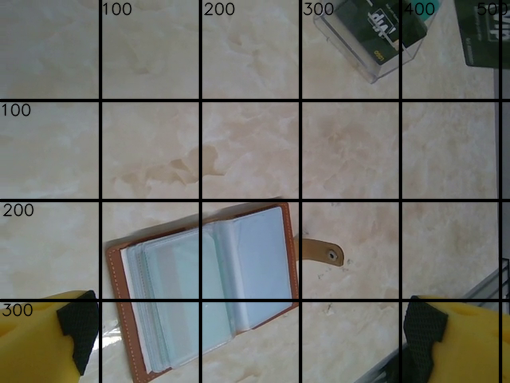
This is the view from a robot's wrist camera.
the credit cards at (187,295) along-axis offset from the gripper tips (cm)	11
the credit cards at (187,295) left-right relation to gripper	left
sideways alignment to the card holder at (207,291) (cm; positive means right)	-3
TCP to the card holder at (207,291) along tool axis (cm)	11
